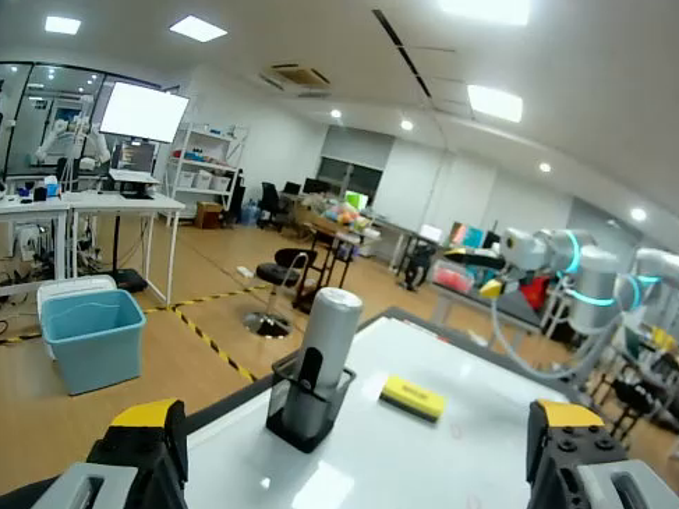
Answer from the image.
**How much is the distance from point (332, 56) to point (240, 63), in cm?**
159.9 cm

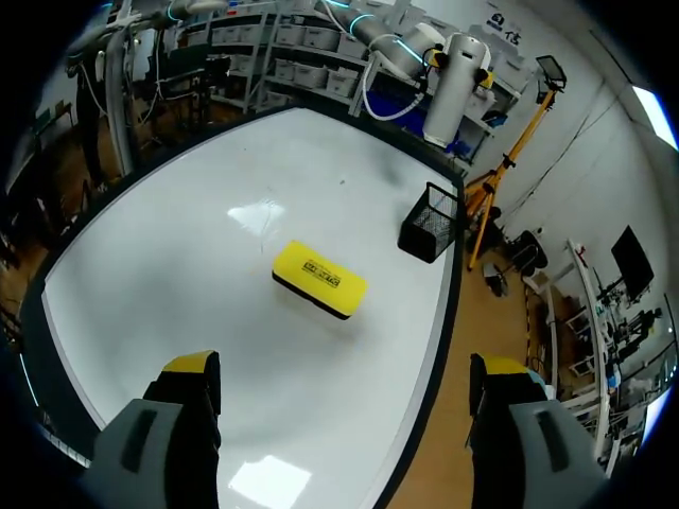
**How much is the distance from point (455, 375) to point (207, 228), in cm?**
141.0 cm

